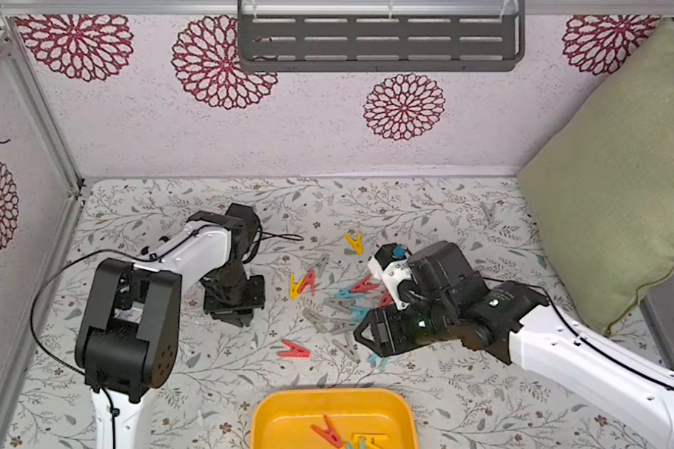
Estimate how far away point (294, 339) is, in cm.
99.0
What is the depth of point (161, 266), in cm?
62.2
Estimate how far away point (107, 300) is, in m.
0.59
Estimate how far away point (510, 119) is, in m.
1.17
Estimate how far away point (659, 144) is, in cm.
87.9
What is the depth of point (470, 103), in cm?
114.6
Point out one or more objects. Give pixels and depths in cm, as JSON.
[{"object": "red clothespin near tray", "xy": [296, 350], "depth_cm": 96.7}, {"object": "green square pillow", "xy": [658, 168], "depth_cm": 87.3}]
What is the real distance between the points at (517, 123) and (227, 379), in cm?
79.4
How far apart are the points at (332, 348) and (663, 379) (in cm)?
57.1
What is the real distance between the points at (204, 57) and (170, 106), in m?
0.14
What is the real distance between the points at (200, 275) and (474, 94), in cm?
72.8
